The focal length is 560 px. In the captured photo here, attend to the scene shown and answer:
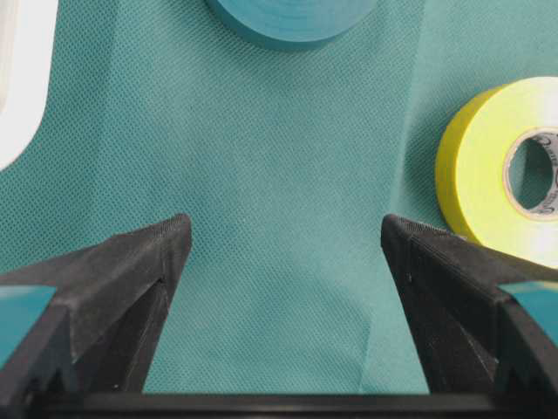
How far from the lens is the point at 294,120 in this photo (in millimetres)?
215

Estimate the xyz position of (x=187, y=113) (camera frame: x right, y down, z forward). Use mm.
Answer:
(-31, -35, 209)

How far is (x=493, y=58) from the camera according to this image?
8.91 inches

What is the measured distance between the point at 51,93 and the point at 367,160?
122 millimetres

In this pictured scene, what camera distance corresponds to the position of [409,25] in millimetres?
220

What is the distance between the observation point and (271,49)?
0.691 feet

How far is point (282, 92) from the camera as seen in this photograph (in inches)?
8.43

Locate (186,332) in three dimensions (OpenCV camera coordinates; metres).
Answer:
(-0.032, 0.048, 0.213)

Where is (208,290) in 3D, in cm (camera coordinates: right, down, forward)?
(-2.3, 3.2, 21.3)

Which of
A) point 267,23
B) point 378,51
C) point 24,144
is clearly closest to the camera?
point 24,144

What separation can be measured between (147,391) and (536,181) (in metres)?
0.179

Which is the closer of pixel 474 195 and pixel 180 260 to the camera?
pixel 180 260

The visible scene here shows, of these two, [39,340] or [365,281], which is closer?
[39,340]

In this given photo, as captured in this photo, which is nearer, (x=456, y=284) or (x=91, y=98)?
(x=456, y=284)

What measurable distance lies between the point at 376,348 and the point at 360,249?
0.135 ft

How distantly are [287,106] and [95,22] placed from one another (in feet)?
0.253

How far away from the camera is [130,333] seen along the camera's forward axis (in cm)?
13.3

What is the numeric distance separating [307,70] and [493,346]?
14.3 cm

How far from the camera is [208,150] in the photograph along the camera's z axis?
0.692 feet

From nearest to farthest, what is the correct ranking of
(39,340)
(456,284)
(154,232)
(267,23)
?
(39,340) < (456,284) < (154,232) < (267,23)

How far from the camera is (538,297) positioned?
0.095 meters

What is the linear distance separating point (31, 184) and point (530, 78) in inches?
7.96

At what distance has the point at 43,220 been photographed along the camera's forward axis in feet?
0.667
